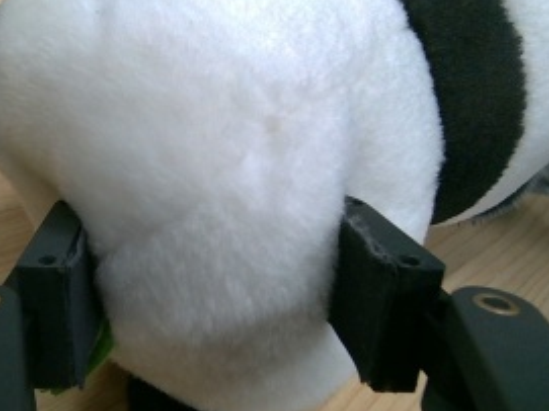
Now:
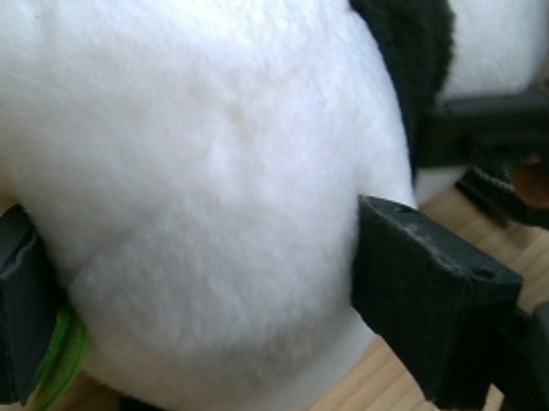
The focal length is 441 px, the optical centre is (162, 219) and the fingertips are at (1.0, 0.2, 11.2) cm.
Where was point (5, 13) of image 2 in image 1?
[68, 5]
